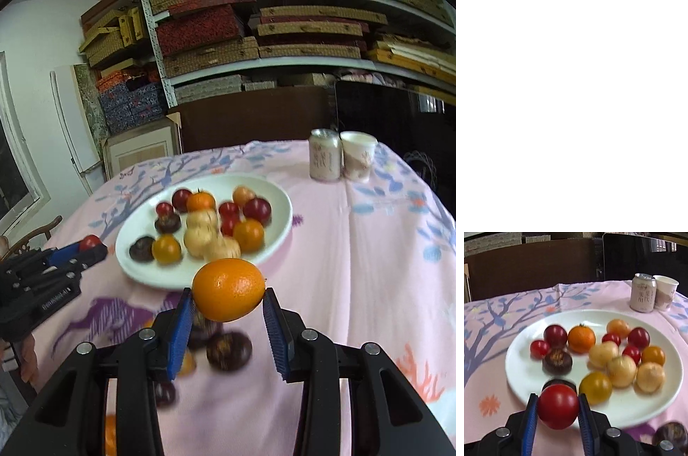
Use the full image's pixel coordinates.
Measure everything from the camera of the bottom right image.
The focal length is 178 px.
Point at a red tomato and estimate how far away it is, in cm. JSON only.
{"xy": [558, 406], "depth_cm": 10.6}
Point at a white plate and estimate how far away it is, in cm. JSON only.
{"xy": [525, 373], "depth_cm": 24.6}
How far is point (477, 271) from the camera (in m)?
0.951
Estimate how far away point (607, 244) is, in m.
0.894
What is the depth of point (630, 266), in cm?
97.5
